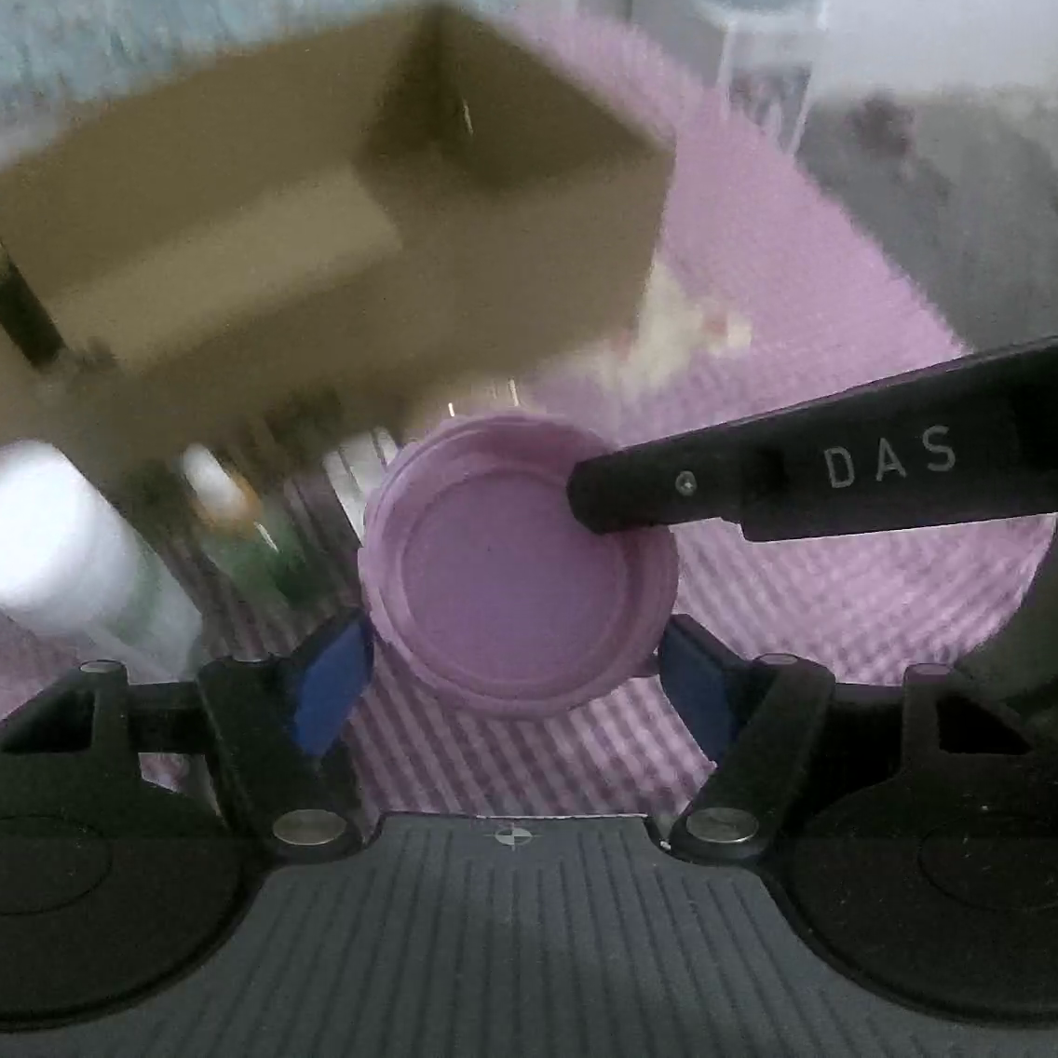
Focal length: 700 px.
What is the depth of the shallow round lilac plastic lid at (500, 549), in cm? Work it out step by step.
Physical size ≈ 6.3 cm
Edge pixels: (424, 439), (602, 695)
Size in pixels = √((602 - 424)² + (695 - 439)²) = 312 px
Depth = focal length × physical size / size in pixels = 700 × 6.3 / 312 = 14.1 cm
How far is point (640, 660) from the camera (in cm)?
13.2
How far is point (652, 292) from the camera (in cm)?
34.3
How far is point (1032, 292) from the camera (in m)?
1.029
